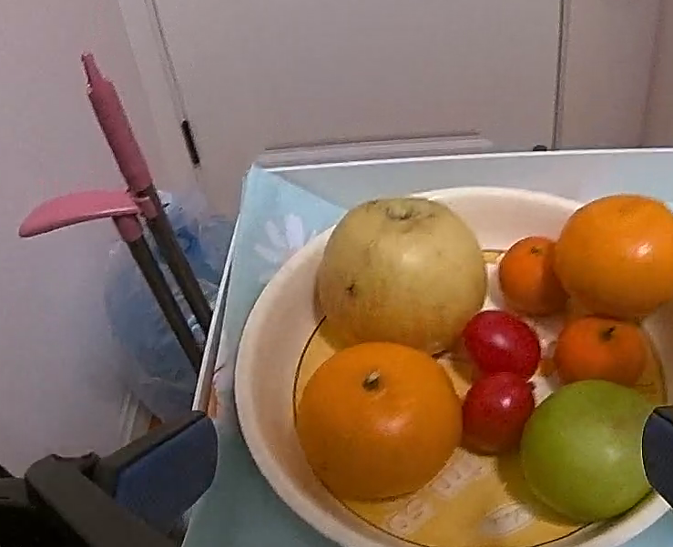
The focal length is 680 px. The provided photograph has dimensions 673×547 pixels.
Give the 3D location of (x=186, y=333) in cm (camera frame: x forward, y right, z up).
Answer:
(62.7, -14.1, -5.6)

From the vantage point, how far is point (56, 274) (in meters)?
0.995

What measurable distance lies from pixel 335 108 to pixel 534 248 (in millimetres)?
1081

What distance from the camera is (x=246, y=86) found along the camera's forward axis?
4.289ft

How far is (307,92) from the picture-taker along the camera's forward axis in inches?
51.55

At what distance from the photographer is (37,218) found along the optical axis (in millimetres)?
510

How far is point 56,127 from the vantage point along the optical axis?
0.999 meters

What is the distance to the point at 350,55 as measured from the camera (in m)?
1.246

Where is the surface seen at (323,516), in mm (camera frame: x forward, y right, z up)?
(227, -6, -84)

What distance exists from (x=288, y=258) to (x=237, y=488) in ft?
0.402

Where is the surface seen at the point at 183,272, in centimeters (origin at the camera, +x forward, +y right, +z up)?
(57.7, -13.2, 0.1)

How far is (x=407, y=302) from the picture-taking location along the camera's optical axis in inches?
10.73

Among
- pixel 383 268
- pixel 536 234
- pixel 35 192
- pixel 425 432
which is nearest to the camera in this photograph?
pixel 425 432

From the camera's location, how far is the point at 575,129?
133.0 centimetres

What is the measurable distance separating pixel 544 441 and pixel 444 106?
45.88 inches

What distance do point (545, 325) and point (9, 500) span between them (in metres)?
0.262

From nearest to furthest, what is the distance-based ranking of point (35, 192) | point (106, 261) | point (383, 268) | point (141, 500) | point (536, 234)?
point (141, 500)
point (383, 268)
point (536, 234)
point (35, 192)
point (106, 261)

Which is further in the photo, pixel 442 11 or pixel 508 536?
pixel 442 11

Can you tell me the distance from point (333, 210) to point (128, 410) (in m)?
0.945

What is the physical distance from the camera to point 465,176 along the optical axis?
355 mm

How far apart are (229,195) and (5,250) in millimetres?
701

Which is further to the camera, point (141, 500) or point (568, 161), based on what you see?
point (568, 161)

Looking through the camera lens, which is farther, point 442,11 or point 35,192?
point 442,11
